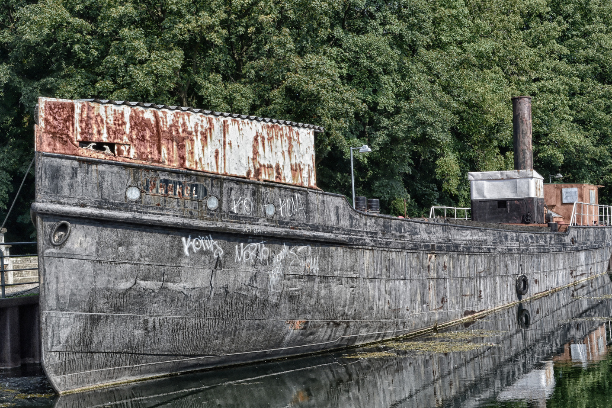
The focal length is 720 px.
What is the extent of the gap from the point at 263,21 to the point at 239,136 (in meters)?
12.8

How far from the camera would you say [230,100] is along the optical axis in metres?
22.3

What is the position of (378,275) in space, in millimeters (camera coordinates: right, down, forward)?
(1188, 1174, 11909)

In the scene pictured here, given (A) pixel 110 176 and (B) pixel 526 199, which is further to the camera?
(B) pixel 526 199

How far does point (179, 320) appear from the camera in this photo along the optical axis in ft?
31.1

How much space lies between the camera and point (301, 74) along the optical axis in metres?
22.0

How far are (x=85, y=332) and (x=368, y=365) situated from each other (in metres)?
4.14

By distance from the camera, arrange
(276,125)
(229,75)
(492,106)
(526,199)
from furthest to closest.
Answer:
(492,106) > (229,75) > (526,199) > (276,125)

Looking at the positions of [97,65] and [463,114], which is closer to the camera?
[97,65]

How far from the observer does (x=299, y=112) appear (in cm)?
2300

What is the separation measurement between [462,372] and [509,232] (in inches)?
284

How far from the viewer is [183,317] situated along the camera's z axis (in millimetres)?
9485

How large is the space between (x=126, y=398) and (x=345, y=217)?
4.29m

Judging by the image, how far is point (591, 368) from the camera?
10.3m

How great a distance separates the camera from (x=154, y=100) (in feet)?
71.2

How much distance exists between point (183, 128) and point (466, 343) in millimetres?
6023

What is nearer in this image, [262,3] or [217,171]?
[217,171]

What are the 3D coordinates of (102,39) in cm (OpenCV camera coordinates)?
(-620, -502, 2191)

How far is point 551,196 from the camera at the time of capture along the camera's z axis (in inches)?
1003

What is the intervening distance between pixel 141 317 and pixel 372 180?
18.9m

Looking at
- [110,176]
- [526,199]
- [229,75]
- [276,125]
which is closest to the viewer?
[110,176]

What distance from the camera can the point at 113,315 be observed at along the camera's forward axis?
29.4ft

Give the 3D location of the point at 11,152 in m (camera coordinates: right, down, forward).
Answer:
(-10.17, -1.76, 24.76)
